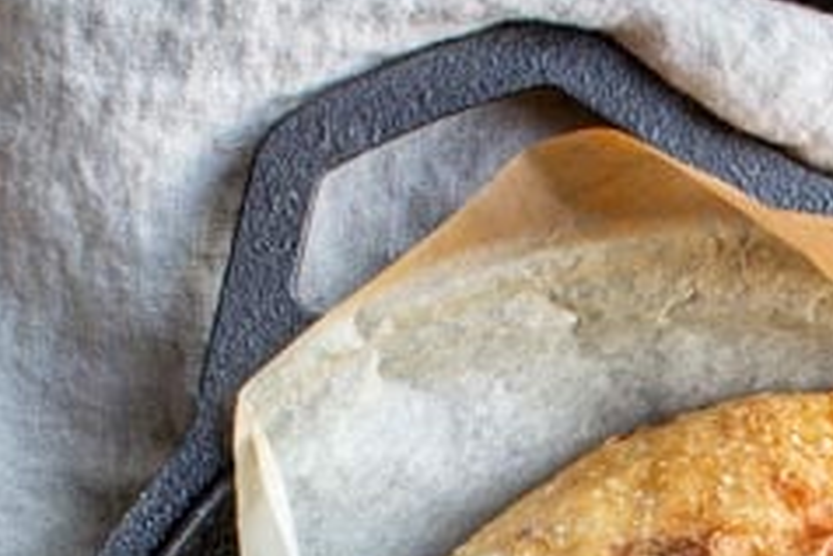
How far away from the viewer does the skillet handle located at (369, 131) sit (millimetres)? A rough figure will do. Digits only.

794

